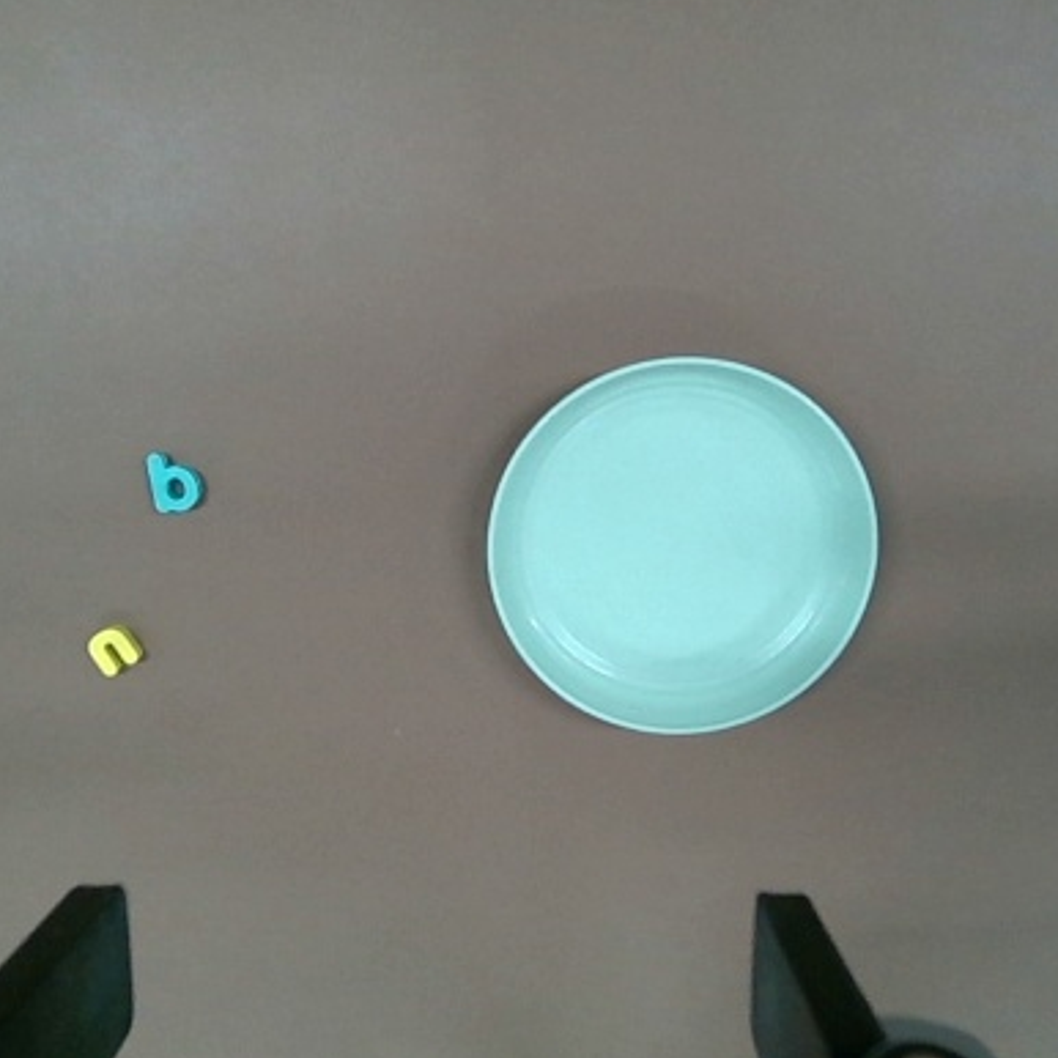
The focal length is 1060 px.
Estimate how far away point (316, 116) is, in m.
0.526
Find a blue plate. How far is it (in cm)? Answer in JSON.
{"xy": [683, 513], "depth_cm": 55.7}
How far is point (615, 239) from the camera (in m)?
0.533
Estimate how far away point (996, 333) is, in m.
0.535
